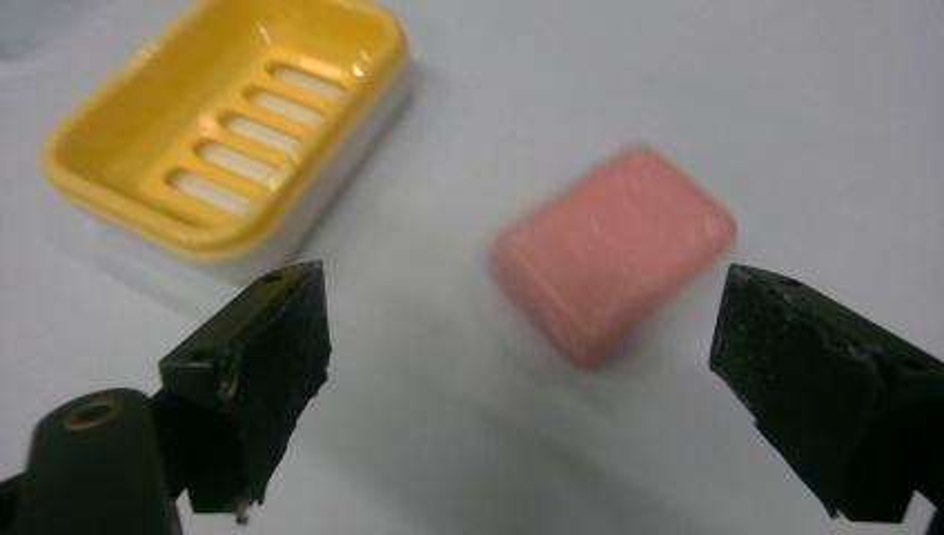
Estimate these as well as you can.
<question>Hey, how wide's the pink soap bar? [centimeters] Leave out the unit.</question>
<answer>4.9</answer>
